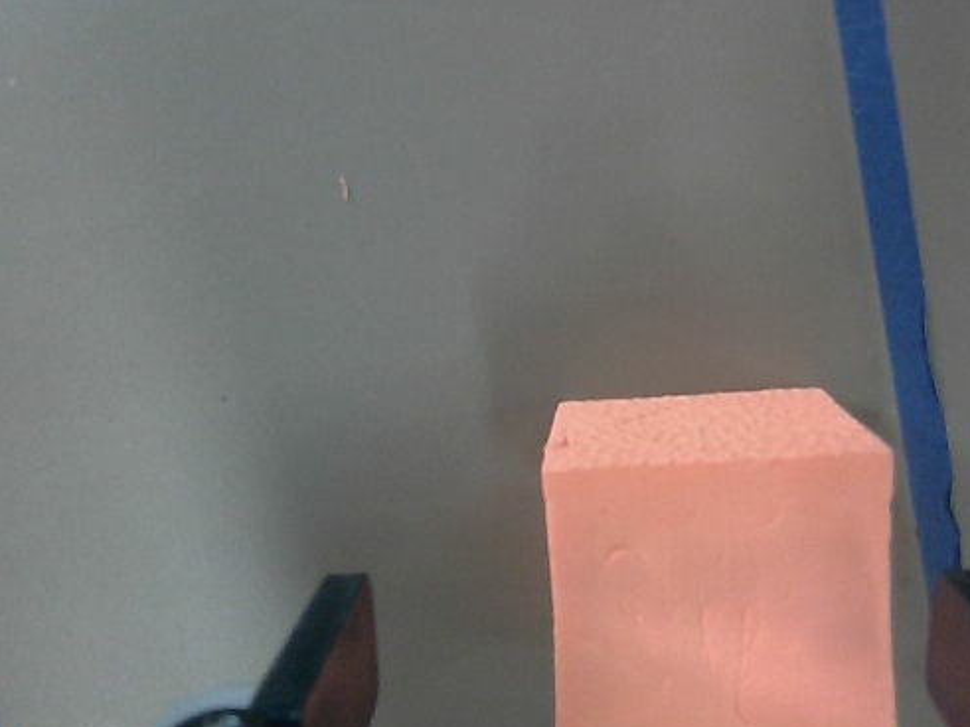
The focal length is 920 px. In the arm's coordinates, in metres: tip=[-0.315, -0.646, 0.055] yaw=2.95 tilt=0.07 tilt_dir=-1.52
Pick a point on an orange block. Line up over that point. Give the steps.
Orange block: at (720, 603)
Where the gripper would land: (649, 597)
Error right in the image ≈ 0.011 m
Error up in the image ≈ 0.000 m
Image right, in the arm's axes = (cos(yaw), sin(yaw)) = (cos(2.95), sin(2.95)) = (-0.982, 0.190)
Image up, in the arm's axes = (-sin(yaw), cos(yaw)) = (-0.190, -0.982)
Move = error right × image right + error up × image up = 0.011 × (-0.982, 0.190) + 0.000 × (-0.190, -0.982) = (-0.011, 0.002) m
Goal = tip + move = (-0.315, -0.646) + (-0.011, 0.002) = (-0.326, -0.644) m
Length of the move = √((-0.011)² + 0.002²) = 0.011 m
Lined up already (within 0.02 m)? 0.011 < 0.02, so yes
